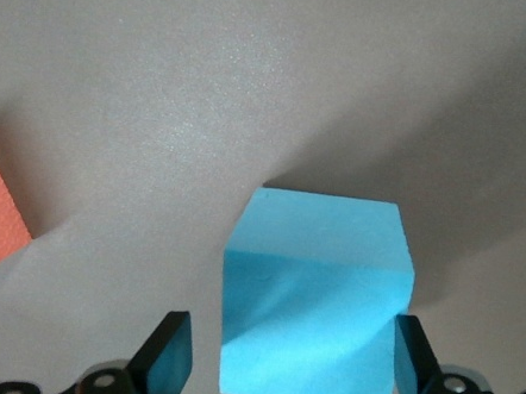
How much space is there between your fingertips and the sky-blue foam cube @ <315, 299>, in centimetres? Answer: 2.8 centimetres
